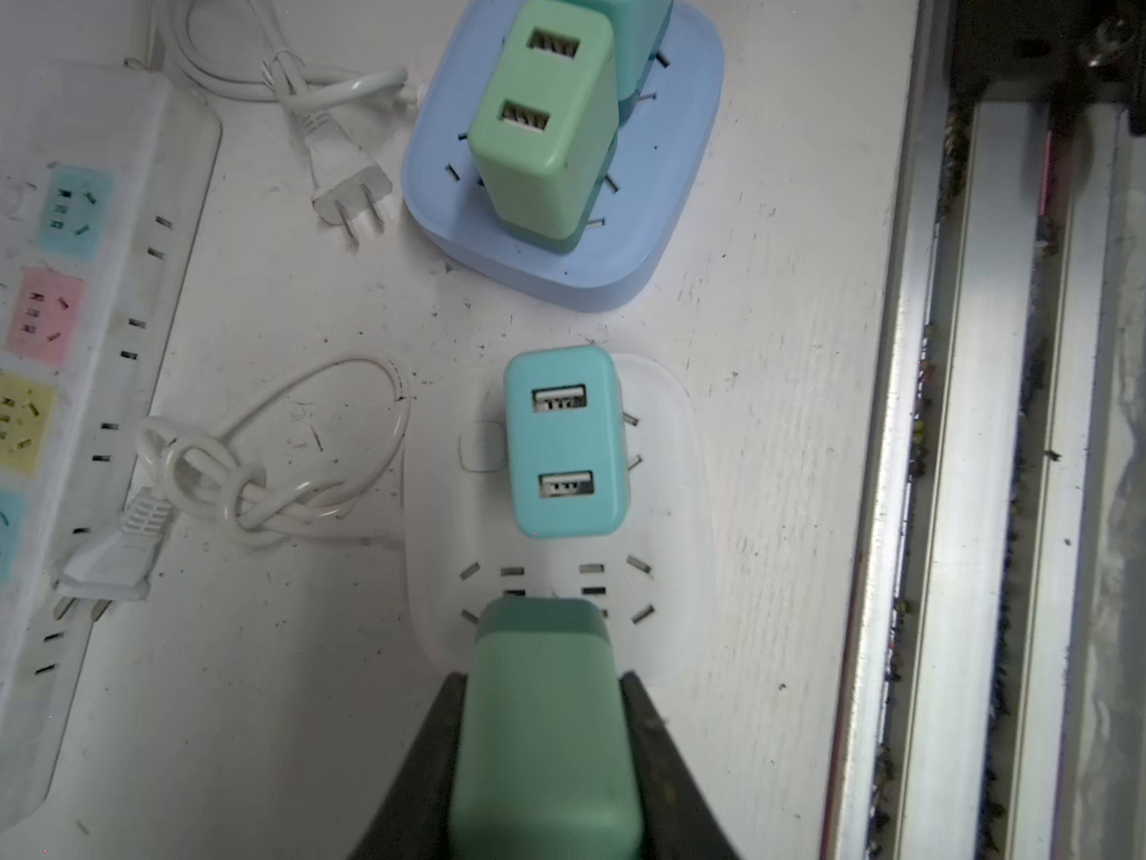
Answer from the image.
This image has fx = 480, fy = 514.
the depth move for the white plug at (x=354, y=183) to reach the green plug at (x=540, y=135), relative to the camera, is closer
The photo shows the white plug at (x=354, y=183), relative to the green plug at (x=540, y=135), on the left.
In distance from the camera, the blue socket block at (x=564, y=410) compared with the white plug at (x=354, y=183) is closer.
Moving the blue socket block at (x=564, y=410) over to the white plug at (x=354, y=183) requires a horizontal shift in the frame to the left.
The blue socket block at (x=564, y=410) is the target; the vertical direction the green plug at (x=540, y=135) needs to travel in the image is down.
